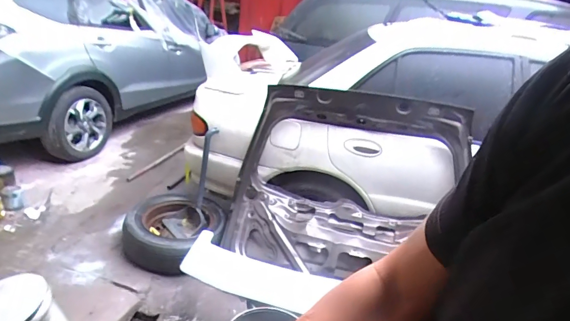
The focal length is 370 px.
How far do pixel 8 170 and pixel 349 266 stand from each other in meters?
2.129

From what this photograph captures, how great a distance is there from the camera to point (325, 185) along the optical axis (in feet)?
6.273

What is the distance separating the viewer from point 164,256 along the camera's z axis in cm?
187.3

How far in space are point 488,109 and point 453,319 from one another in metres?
1.689

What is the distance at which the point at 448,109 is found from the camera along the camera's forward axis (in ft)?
5.604

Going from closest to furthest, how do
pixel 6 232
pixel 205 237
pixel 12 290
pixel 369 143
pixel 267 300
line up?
pixel 12 290
pixel 267 300
pixel 205 237
pixel 369 143
pixel 6 232

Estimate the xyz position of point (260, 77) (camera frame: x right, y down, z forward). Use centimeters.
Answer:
(-15.6, -53.1, 238.7)

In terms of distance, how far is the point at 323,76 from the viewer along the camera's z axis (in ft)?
5.951

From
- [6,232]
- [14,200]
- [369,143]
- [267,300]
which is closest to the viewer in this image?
[267,300]

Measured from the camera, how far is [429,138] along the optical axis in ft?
5.599

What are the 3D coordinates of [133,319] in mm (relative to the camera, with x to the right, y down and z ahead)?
(-687, 723, 1688)

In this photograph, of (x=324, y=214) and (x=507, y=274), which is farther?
(x=324, y=214)

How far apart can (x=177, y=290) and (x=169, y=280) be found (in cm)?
7.2

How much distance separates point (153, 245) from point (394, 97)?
4.555 feet

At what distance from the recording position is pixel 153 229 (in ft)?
6.753

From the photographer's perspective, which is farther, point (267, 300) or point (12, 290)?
point (267, 300)

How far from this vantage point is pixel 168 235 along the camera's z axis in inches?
82.63

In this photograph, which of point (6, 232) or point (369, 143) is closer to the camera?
point (369, 143)

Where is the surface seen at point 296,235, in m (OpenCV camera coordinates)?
(0.057, 0.373, 1.840)

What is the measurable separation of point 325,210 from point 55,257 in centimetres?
139.3

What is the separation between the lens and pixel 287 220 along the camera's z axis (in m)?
1.871

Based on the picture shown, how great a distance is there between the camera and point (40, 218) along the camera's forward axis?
2208 mm

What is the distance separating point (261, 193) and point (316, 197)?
28.7 centimetres
